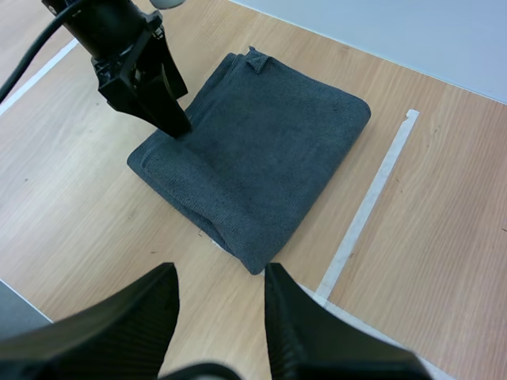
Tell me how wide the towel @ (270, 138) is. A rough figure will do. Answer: about 8 inches
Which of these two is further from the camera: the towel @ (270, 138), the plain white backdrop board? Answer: the plain white backdrop board
